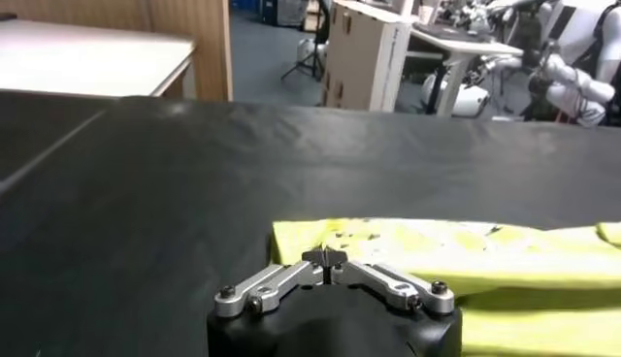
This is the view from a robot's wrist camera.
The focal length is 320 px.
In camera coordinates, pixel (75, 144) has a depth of 422 millimetres.
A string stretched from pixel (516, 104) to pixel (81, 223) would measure 3925 millimetres.
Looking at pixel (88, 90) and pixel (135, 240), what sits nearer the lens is pixel (135, 240).
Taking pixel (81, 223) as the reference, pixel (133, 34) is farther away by 699 millimetres.
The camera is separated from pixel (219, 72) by 1031 millimetres.
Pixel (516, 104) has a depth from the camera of 3312 millimetres.
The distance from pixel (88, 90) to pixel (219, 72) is 492 millimetres.
